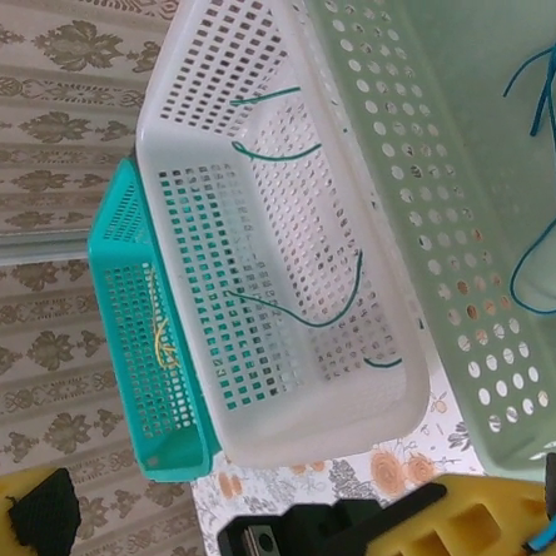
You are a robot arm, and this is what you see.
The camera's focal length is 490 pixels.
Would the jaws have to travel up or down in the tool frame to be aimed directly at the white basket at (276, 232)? down
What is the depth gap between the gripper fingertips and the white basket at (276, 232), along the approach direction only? approximately 0.411 metres
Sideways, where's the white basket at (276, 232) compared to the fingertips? 0.032 metres to the left
